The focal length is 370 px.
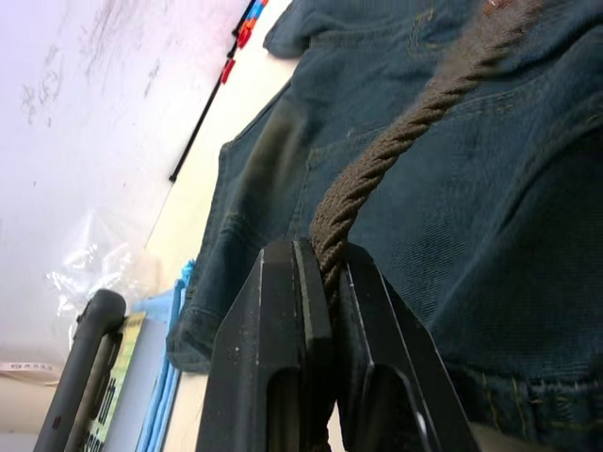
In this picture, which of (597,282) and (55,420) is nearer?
(597,282)

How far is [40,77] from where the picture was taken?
50.7 cm

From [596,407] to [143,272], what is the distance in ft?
1.627

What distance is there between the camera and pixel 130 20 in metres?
0.546

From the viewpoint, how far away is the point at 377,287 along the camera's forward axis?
70 millimetres

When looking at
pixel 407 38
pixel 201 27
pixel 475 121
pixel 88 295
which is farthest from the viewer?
pixel 201 27

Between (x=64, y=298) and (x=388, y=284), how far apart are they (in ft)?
1.750

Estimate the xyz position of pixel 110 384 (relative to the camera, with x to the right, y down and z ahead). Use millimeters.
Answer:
(-184, 156, 360)

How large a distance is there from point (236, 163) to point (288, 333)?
1.156 feet

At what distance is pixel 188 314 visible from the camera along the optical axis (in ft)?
0.756

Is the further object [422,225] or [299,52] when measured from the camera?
[299,52]

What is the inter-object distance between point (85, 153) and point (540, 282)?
1.944ft

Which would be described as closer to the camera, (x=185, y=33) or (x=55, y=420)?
(x=55, y=420)

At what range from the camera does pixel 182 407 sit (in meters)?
0.305

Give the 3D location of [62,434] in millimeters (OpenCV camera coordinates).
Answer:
(-222, 197, 346)

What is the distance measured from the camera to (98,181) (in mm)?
556

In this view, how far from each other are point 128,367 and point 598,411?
0.355 meters

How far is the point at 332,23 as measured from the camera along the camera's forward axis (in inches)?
12.01

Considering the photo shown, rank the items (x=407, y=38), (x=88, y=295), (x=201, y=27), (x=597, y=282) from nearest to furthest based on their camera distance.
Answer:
(x=597, y=282), (x=407, y=38), (x=88, y=295), (x=201, y=27)

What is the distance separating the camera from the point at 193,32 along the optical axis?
23.25 inches

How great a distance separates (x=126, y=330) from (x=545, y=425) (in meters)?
0.389

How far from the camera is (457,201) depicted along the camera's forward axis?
160 millimetres

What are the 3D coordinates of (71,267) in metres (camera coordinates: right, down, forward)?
(-0.338, 0.065, 0.548)
